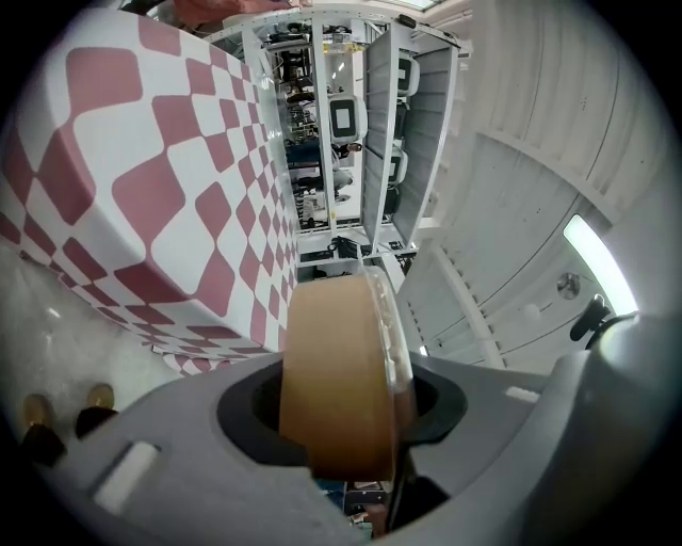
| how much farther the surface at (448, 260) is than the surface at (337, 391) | 2.88m |
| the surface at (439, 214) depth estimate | 2.61m |
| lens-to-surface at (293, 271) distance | 0.80m |
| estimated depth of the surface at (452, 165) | 1.86m |
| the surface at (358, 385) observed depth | 0.07m |
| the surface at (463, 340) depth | 2.60m |
